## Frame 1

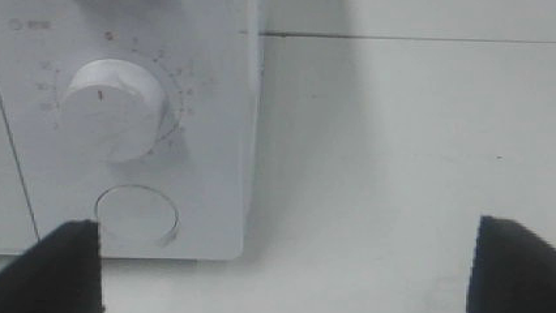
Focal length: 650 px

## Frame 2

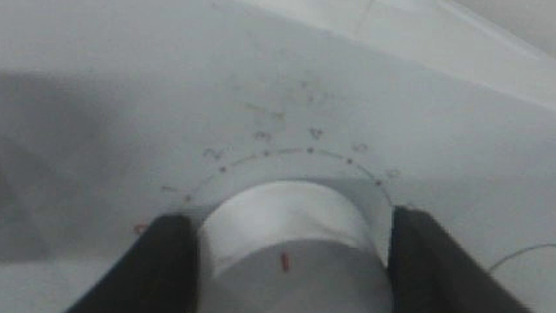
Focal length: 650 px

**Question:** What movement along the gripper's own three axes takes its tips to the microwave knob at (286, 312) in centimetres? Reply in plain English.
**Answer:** Relative to the jaws and in their own frame, the microwave knob at (286, 312) is 0.0 cm left, 0.3 cm down and 0.9 cm back.

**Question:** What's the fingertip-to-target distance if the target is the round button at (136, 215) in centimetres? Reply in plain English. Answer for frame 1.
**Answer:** The round button at (136, 215) sits 18.2 cm from the gripper's fingertips.

